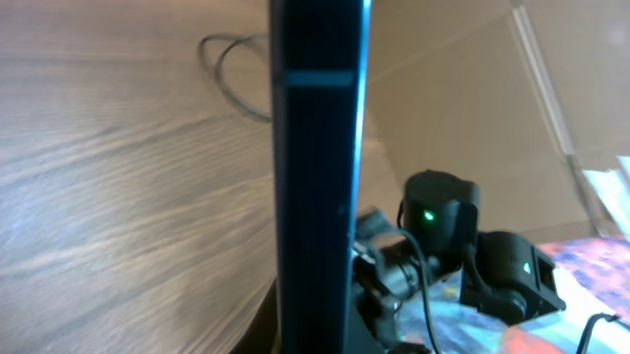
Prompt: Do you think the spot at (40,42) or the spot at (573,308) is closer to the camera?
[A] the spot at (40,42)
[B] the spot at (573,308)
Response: [B]

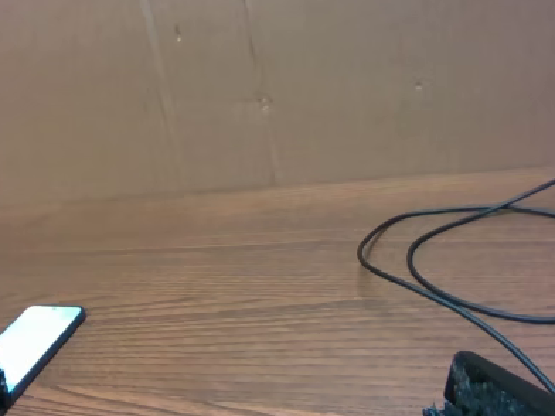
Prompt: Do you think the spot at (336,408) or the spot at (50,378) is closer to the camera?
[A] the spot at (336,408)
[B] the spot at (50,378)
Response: [A]

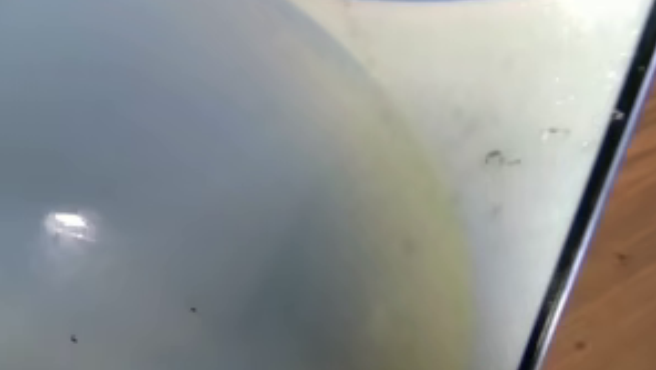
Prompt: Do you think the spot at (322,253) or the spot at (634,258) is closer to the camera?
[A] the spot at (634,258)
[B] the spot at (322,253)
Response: [B]

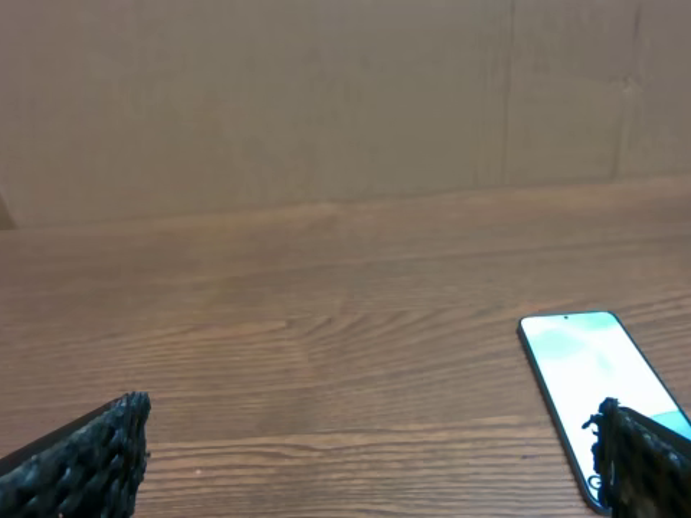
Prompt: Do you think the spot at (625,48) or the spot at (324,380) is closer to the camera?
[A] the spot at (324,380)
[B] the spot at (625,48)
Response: [A]

